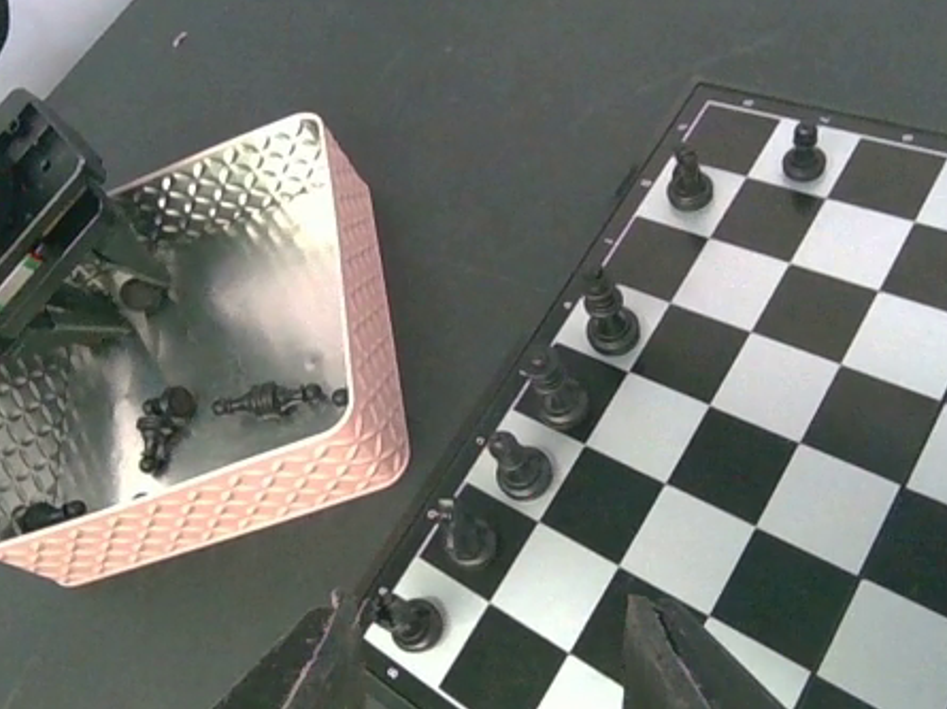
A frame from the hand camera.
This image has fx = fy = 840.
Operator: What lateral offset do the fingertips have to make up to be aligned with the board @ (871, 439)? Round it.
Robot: right by 5 in
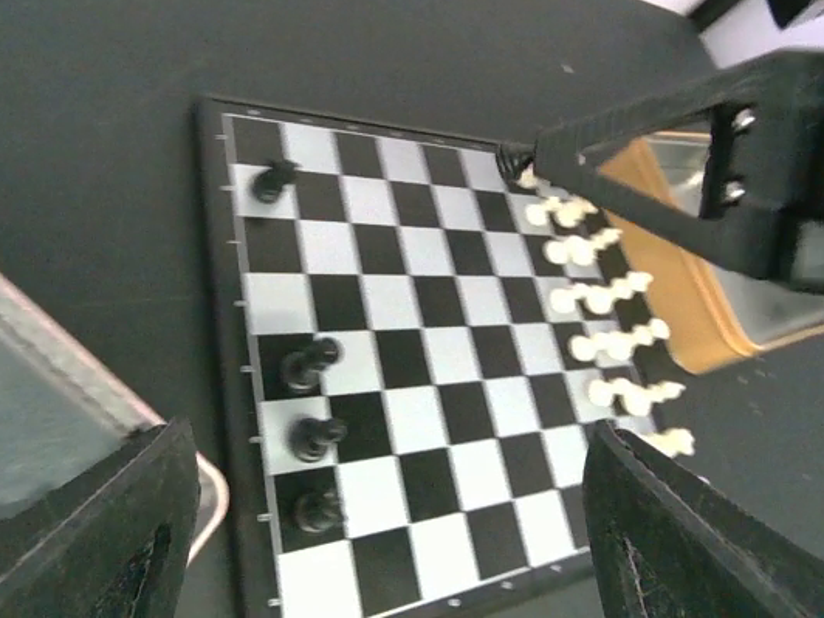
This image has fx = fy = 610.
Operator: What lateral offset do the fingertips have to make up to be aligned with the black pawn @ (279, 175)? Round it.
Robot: left by 2 in
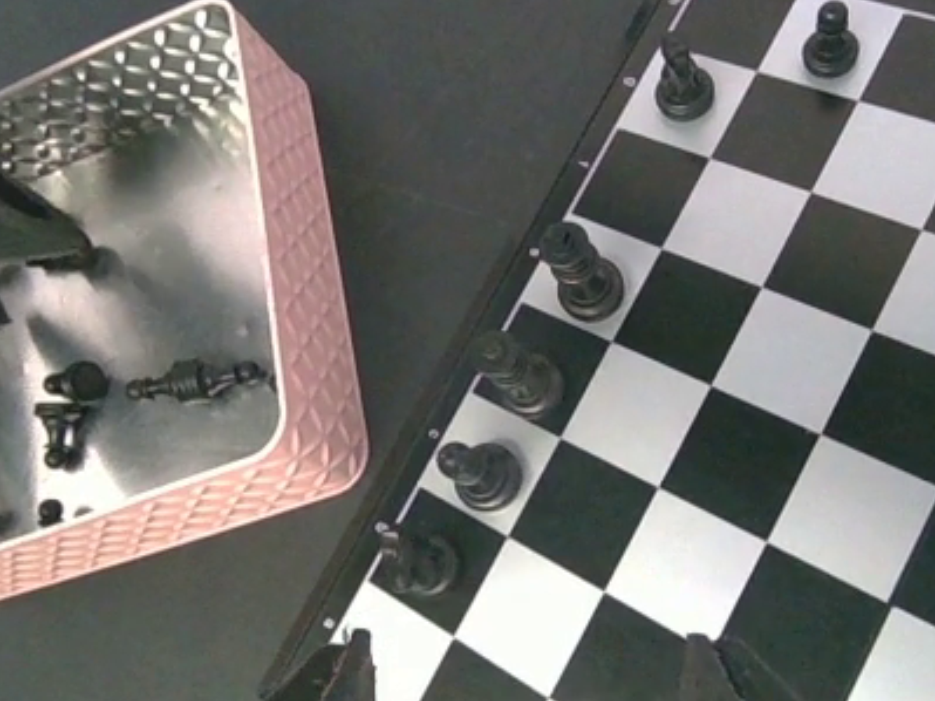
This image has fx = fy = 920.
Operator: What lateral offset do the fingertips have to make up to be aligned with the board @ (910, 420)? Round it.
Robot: right by 4 in
